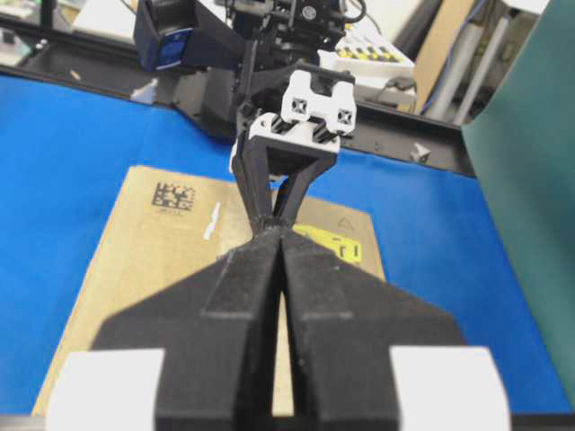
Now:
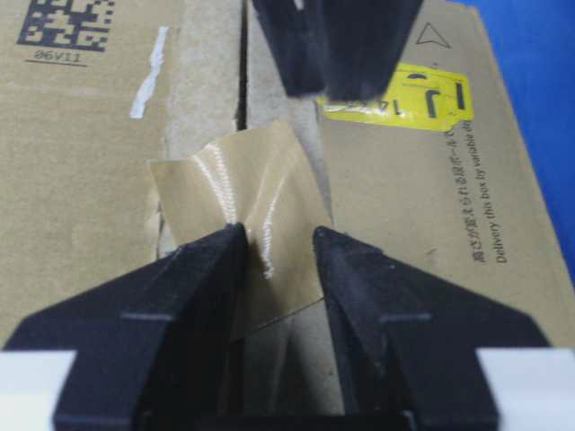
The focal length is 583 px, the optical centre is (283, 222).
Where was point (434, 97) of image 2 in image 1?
[343, 249]
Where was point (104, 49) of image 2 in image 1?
[191, 210]
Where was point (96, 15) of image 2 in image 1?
[186, 195]
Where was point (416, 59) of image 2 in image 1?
[337, 232]
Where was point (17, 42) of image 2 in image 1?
[151, 204]
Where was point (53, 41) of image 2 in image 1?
[168, 205]
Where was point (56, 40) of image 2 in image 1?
[169, 204]
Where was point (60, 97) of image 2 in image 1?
[172, 227]
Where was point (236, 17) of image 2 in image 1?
hidden
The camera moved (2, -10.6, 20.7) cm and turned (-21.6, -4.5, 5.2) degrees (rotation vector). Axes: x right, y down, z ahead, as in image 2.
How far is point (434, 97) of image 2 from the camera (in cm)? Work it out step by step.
Same point in image 1: (343, 249)
Lens distortion: small
Without the rotation = (343, 249) rotated by (21.6, 4.5, -5.2) degrees = (387, 13)
Shift in y = 13 - 97 = -84 px
Pixels from centre = 13 - 222 = -209 px
Depth = (focal length * move down - pixels from centre * move ahead) / shift = (583 * (-10.6) - (-209) * 20.7) / (-84) = (-6179.8 - (-4326.3)) / (-84) = -1853.5 / (-84) = 22.1 cm
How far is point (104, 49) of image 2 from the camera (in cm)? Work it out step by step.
Same point in image 1: (191, 210)
Lens distortion: small
Without the rotation = (191, 210) rotated by (21.6, 4.5, -5.2) degrees = (221, -14)
Shift in x = 221 - 104 = 117 px
Pixels from centre = 221 - 283 = -62 px
Depth = (focal length * move right - pixels from centre * move ahead) / shift = (583 * 2 - (-62) * 20.7) / 117 = (1166 - (-1283.4)) / 117 = 2449.4 / 117 = 20.9 cm
